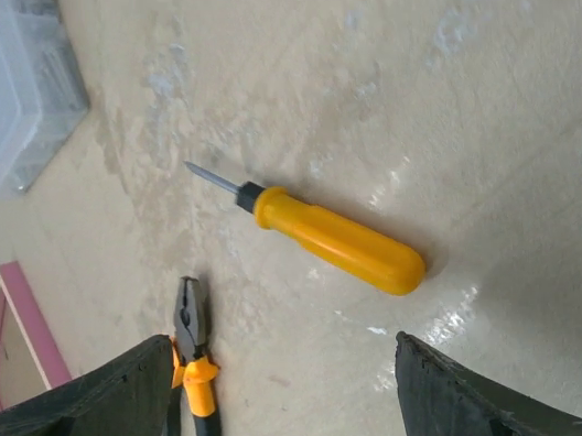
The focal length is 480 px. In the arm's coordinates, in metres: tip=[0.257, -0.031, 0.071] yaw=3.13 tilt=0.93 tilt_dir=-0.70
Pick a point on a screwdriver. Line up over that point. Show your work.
Screwdriver: pixel (344, 242)
Going straight down, the gripper lands at: (384, 303)
Offset right in the picture ≈ -0.007 m
Offset up in the picture ≈ 0.025 m
Picture right, in the arm's axes = (cos(yaw), sin(yaw)) = (cos(3.13), sin(3.13)) = (-1.000, 0.012)
Picture up, in the arm's axes = (-sin(yaw), cos(yaw)) = (-0.012, -1.000)
Move = offset right · picture right + offset up · picture up = -0.007 · (-1.000, 0.012) + 0.025 · (-0.012, -1.000) = (0.007, -0.025) m
Goal = tip + move = (0.257, -0.031) + (0.007, -0.025) = (0.264, -0.056) m
Distance to move = √(0.007² + (-0.025)²) = 0.026 m
Lined up to begin with (within 0.02 m)? 0.026 ≥ 0.02, so no
